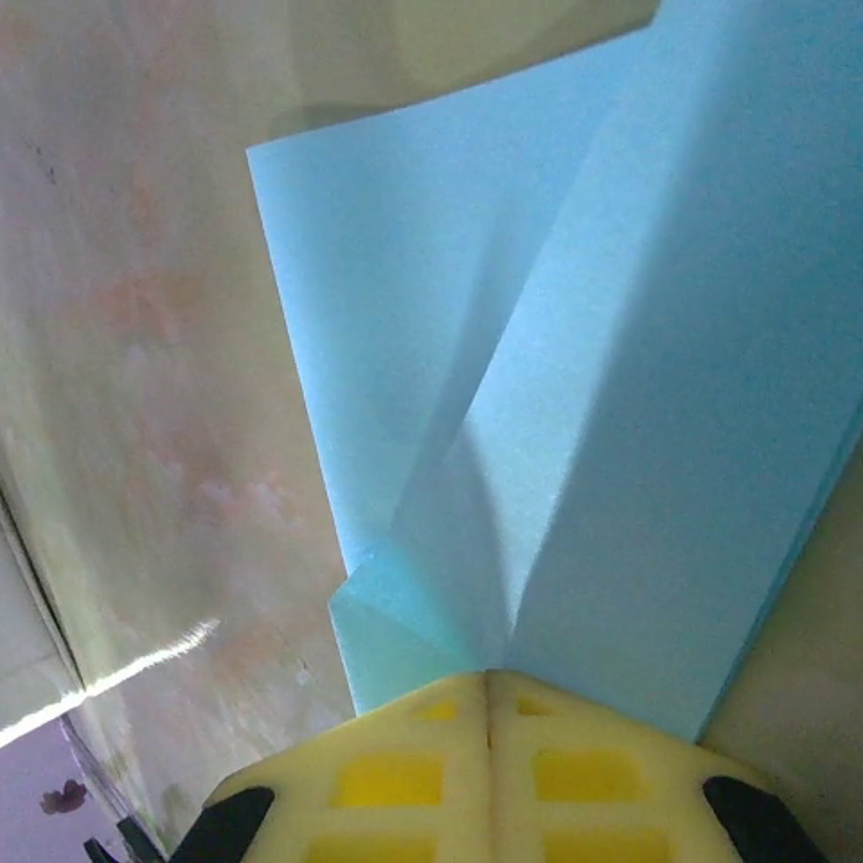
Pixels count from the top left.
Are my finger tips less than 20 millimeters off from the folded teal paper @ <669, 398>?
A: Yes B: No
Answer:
B
